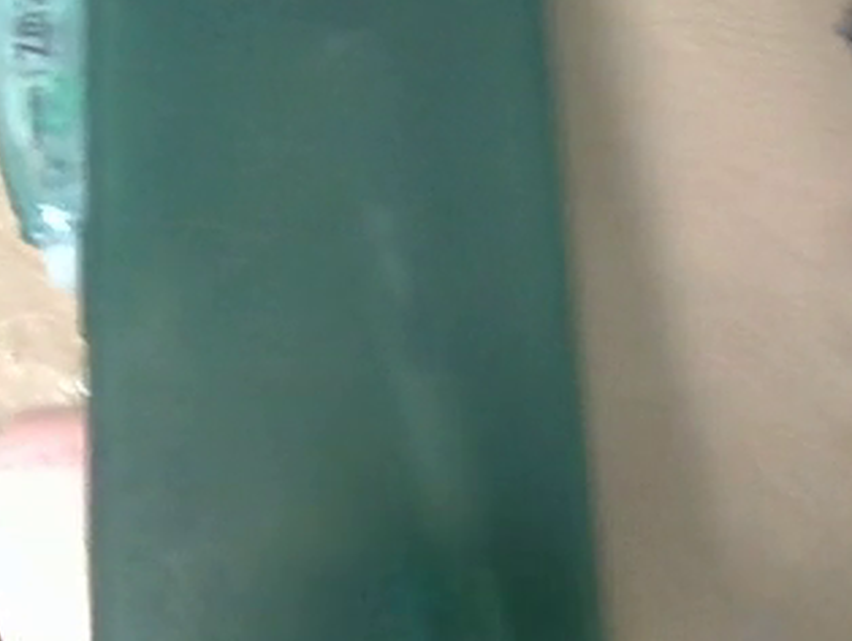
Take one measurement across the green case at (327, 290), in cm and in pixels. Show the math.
Real size ≈ 6.8 cm
Opposite edges: (84, 296), (567, 285)
Size in pixels = √((567 − 84)² + (296 − 285)²) = 483 px
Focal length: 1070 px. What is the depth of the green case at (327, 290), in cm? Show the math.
Depth = focal length × real size / size in pixels = 1070 × 6.8 / 483 = 15.1 cm
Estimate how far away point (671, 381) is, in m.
0.17
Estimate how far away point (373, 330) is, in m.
0.15
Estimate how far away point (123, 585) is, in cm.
14.2
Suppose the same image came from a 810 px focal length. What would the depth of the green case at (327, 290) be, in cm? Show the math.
Depth = focal length × real size / size in pixels = 810 × 6.8 / 483 = 11.4 cm
